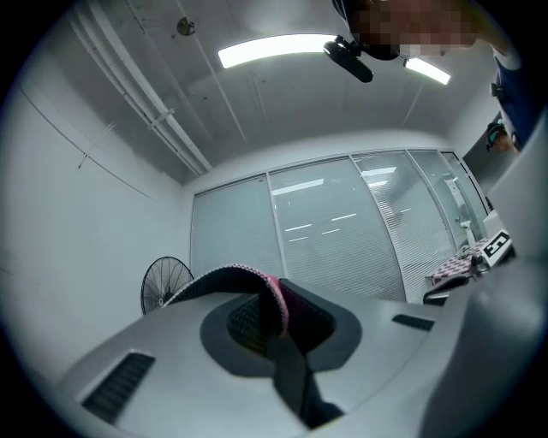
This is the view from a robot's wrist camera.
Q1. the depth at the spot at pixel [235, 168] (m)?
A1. 1.647m.

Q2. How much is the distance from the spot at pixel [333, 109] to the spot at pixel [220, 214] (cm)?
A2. 258.1cm.

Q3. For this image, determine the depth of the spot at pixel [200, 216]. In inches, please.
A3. 58.0in.

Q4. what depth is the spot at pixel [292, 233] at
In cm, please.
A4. 121.7cm.

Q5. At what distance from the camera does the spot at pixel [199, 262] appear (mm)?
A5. 1264mm.

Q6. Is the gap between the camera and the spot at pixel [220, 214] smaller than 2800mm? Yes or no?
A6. Yes.

